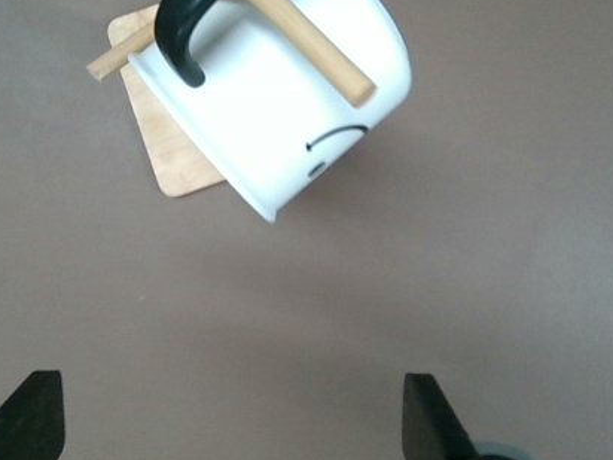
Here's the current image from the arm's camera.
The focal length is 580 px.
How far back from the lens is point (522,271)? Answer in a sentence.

It's 52.7 centimetres away.

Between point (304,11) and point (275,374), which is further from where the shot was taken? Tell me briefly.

Farther: point (275,374)

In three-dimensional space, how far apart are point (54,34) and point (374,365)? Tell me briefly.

Close to 40.1 centimetres.

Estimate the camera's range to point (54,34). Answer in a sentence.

The camera is 47.5 centimetres from point (54,34).

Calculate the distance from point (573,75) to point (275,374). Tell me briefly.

Just about 37.5 centimetres.

